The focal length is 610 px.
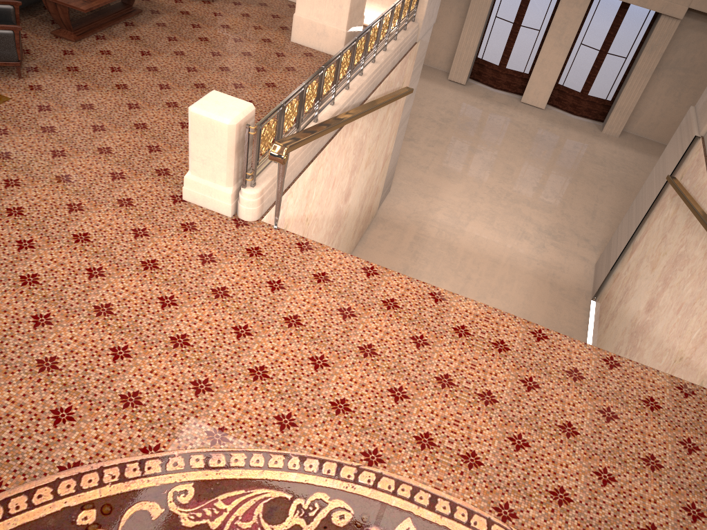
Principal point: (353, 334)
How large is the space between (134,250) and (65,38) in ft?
12.0

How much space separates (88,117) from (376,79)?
324 cm

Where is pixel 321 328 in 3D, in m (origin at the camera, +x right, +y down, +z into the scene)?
(-0.23, -0.05, 4.28)

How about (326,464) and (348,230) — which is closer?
(326,464)

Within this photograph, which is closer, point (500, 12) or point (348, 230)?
point (348, 230)

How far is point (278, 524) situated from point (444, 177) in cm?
989

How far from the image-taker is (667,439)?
13.6 feet

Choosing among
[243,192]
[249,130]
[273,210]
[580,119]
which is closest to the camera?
[249,130]

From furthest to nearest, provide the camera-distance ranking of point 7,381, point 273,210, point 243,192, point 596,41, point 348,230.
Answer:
point 596,41
point 348,230
point 273,210
point 243,192
point 7,381

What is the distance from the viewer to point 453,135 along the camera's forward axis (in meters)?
13.3

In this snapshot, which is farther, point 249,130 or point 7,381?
point 249,130

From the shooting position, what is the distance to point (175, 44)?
7.00m

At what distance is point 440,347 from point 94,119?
3.86 m

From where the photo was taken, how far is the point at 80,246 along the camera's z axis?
173 inches

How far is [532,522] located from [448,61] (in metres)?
14.5

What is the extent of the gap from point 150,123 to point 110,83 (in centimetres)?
85

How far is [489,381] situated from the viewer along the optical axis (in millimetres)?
4216

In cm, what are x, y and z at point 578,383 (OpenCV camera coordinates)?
(162, 35, 437)

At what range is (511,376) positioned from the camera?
4296mm

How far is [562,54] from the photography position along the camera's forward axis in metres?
14.1

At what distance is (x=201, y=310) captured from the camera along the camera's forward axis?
13.7 feet

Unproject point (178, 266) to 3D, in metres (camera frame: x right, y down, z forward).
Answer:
(-1.28, -0.50, 4.45)

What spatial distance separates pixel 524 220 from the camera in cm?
1141
